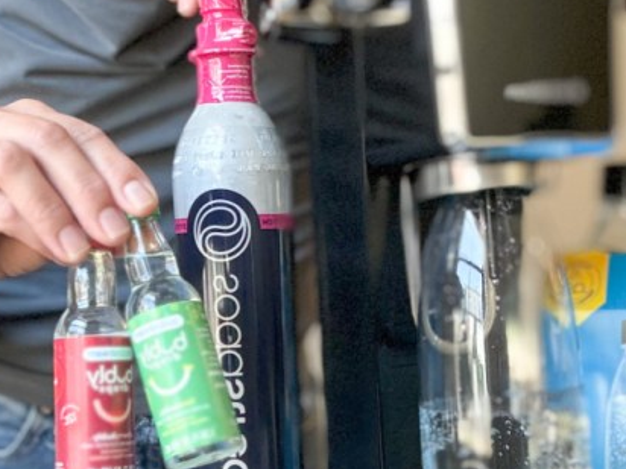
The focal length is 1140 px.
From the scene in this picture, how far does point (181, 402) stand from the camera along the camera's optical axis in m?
0.48

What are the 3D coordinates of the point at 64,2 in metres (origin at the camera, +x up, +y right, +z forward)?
(0.17, -0.18, 0.83)

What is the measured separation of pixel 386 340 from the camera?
0.64 metres

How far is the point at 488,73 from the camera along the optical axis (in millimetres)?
503

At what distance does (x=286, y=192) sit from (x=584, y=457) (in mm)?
233

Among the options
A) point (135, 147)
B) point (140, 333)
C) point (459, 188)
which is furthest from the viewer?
point (135, 147)

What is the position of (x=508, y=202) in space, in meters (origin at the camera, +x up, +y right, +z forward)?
(0.02, 0.10, 0.61)

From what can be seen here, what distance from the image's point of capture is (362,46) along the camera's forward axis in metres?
0.63

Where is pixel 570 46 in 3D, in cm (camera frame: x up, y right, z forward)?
(8, 12, 52)

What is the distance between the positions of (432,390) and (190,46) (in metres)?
0.36

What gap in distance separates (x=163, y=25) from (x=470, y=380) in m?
0.38

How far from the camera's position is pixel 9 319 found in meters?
0.85

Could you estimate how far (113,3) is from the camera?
82cm

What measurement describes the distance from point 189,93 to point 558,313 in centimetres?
35

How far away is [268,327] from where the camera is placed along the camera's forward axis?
58 cm

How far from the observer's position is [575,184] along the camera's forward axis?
7.09 ft

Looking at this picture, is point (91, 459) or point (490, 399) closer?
point (91, 459)

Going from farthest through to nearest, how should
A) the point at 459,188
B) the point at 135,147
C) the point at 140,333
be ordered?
1. the point at 135,147
2. the point at 459,188
3. the point at 140,333

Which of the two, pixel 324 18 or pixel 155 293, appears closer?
pixel 155 293

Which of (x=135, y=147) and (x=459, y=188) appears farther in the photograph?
(x=135, y=147)

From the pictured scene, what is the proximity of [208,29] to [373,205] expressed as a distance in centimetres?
14

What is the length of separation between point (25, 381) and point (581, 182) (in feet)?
5.04

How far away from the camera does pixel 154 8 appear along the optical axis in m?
0.82
